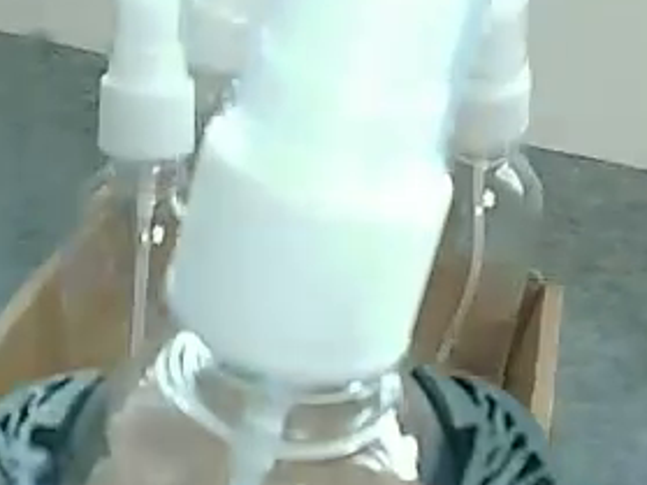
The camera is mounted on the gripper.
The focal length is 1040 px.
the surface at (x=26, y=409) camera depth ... 10.9 centimeters
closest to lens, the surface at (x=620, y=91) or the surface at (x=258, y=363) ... The surface at (x=258, y=363)
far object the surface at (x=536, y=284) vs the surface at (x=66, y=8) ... The surface at (x=66, y=8)
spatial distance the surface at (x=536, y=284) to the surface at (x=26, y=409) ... 24.5 centimeters
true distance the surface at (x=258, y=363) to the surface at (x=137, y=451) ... 1.9 centimeters
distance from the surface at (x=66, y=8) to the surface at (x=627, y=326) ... 30.3 centimeters
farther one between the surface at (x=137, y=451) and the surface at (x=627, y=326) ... The surface at (x=627, y=326)
